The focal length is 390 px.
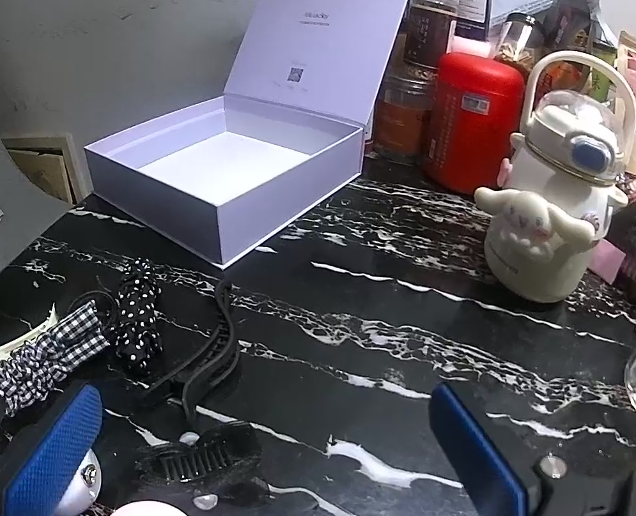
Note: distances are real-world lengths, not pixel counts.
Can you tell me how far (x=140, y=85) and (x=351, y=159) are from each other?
0.556m

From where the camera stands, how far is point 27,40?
0.676 meters

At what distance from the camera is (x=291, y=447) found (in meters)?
0.200

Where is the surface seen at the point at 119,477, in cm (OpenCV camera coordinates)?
(-10.4, 12.1, 17.0)

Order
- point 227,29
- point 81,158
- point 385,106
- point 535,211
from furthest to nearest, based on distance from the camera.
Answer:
point 81,158 > point 227,29 > point 385,106 > point 535,211

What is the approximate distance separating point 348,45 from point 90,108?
0.671 meters

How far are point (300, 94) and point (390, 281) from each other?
277mm

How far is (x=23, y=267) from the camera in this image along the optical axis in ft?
0.967

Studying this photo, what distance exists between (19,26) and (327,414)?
110.7 centimetres

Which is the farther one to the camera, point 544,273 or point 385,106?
point 385,106

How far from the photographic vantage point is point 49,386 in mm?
198

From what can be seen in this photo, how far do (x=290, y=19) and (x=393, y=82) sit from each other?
0.166 m

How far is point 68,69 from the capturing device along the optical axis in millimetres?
713

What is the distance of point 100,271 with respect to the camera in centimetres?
30.1

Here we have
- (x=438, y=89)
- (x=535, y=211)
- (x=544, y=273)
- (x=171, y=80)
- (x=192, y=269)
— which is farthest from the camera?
(x=171, y=80)

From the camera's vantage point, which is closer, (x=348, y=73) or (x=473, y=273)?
(x=473, y=273)

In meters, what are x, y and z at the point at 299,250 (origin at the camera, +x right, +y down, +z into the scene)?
(-0.016, -0.007, 0.339)

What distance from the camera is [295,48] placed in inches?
18.08

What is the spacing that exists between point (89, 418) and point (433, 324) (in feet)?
0.793

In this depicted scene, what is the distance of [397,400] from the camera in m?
0.229

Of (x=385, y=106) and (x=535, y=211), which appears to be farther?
(x=385, y=106)

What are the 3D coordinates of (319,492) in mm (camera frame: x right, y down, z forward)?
(5, 122, 179)

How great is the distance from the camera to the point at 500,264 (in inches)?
11.82
